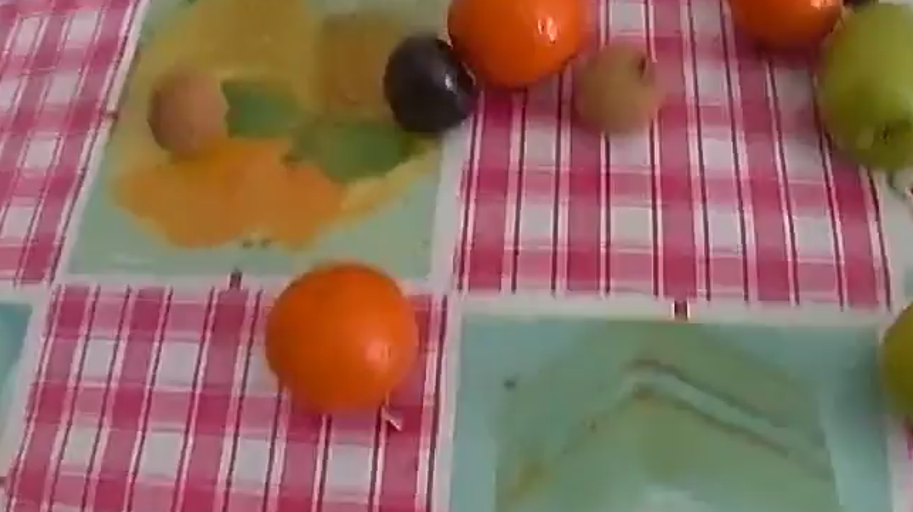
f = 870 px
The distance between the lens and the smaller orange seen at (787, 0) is 235 mm.
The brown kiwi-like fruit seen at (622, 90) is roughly 24 mm across.
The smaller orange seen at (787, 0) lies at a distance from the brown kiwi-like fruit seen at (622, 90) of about 59 mm.
